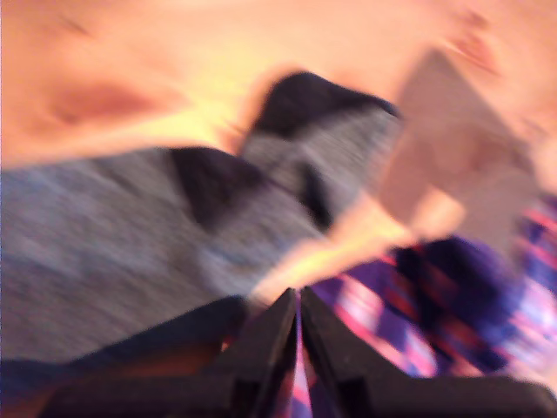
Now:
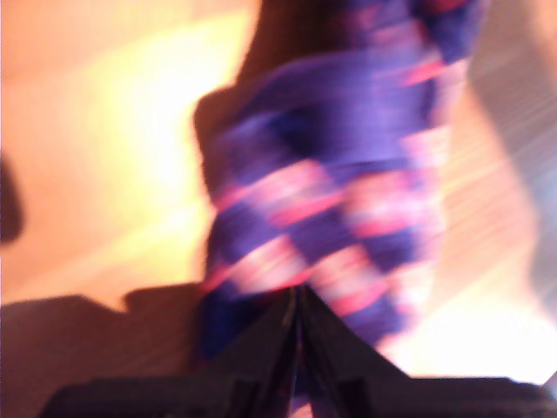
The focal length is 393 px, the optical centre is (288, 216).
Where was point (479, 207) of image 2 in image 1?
out of view
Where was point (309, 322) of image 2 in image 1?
on the gripper
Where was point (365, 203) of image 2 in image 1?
[524, 310]
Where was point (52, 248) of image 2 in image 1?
hidden
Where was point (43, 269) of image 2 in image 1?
hidden
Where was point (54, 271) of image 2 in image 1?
hidden
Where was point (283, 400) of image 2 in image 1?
on the gripper
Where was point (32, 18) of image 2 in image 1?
[352, 223]
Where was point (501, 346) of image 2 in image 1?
out of view
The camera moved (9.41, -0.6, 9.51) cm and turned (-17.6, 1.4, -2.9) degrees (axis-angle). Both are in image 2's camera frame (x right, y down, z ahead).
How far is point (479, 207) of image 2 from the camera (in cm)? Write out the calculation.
Same point in image 1: out of view, so can't triangulate
Estimated depth ≈ 18.7 cm
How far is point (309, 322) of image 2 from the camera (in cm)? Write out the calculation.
Same point in image 1: it moves with the camera, so can't triangulate
Estimated depth ≈ 10.5 cm
